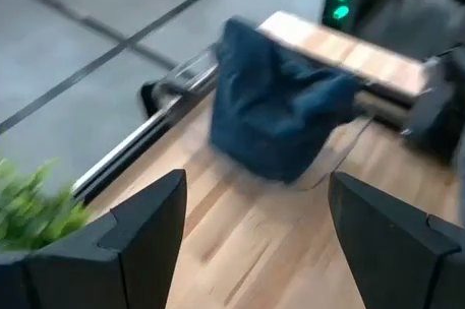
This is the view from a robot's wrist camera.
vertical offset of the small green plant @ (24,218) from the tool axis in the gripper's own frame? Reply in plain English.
It's 11.7 centimetres down.
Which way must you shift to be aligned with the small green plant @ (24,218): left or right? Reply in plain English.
It's left for the small green plant @ (24,218).
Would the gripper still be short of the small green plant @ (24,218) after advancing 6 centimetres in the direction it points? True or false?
True.
